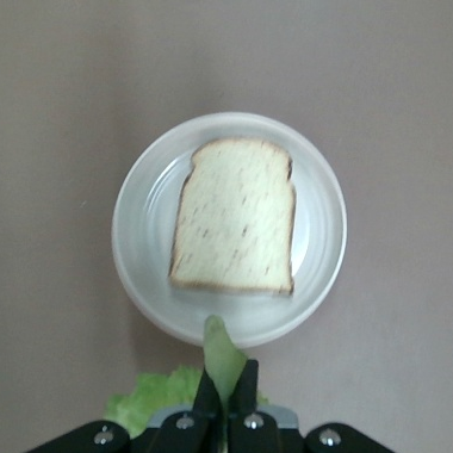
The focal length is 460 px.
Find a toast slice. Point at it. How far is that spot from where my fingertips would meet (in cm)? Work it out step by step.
Where the fingertips would meet: pixel (233, 389), depth ≈ 16.4 cm
Toast slice: pixel (233, 234), depth ≈ 40.0 cm
Ahead = object depth - fingertip depth = 40.0 - 16.4 = 23.6 cm
Right of the fingertips ≈ -1.6 cm
Down from the fingertips ≈ -4.9 cm
Total distance = √(ahead² + right² + down²) = √(23.6² + (-1.6)² + (-4.9)²) = 24.2 cm
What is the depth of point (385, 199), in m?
0.420
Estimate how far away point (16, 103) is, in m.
0.434
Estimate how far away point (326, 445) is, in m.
0.106
